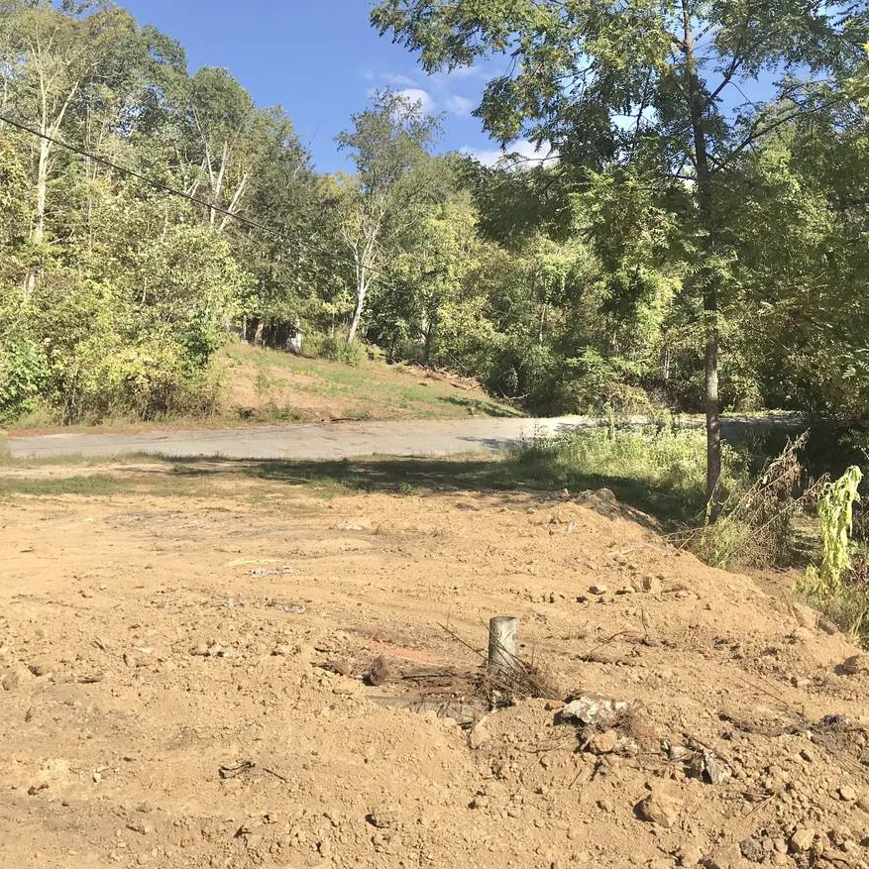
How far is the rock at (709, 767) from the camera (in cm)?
435.0
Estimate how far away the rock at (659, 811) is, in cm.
395.0
